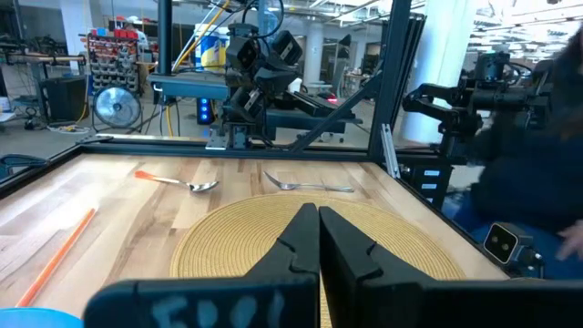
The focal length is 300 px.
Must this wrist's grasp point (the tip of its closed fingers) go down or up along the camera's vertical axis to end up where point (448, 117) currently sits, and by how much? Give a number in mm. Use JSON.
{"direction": "up", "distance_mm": 150}

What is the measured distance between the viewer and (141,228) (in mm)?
330

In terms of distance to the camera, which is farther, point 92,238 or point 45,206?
point 45,206

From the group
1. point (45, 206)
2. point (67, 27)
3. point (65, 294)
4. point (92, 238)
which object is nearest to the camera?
point (65, 294)

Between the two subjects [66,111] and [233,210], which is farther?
[66,111]

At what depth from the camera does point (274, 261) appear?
0.214 ft

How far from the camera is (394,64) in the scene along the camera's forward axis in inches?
27.31

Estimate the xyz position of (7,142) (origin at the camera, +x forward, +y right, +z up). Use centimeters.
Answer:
(228.2, -223.7, 18.9)

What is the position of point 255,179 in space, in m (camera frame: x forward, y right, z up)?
(0.462, -0.060, -0.019)

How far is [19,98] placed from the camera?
9.770 ft

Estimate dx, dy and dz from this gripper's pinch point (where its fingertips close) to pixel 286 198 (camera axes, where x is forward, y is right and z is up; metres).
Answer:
(0.300, -0.021, -0.024)

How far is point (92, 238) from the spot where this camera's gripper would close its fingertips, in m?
0.304

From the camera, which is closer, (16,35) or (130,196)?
(130,196)

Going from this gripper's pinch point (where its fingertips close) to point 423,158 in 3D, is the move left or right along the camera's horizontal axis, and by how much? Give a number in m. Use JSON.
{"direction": "right", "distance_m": 0.323}

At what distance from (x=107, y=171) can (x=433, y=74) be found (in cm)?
403.0

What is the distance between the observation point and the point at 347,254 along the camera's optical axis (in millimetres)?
70

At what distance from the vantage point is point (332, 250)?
0.081 metres

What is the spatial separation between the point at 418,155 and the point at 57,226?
2.432 ft

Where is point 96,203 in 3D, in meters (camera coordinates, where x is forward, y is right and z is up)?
(0.363, -0.246, -0.046)

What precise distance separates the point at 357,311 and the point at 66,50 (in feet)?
14.651

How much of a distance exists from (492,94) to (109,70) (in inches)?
144.07

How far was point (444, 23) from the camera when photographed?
3474mm

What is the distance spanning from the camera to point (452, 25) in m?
3.451

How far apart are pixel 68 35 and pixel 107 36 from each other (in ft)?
1.936

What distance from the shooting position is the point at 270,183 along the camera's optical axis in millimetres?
458

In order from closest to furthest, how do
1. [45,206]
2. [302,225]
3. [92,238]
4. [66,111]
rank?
1. [302,225]
2. [92,238]
3. [45,206]
4. [66,111]

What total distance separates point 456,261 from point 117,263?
0.364 m
